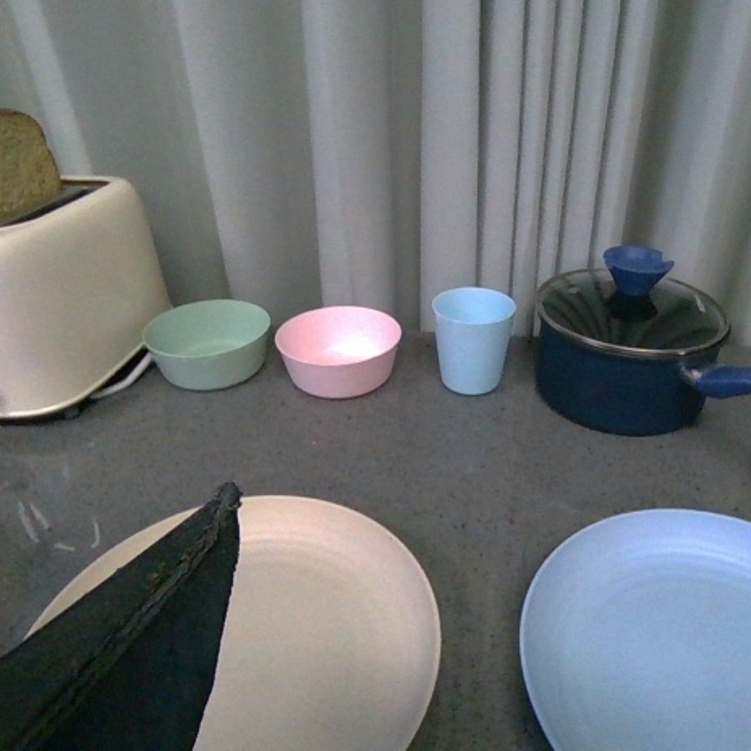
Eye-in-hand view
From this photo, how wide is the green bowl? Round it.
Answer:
About 11 centimeters, judging by the image.
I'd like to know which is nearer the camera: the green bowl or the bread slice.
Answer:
That's the bread slice.
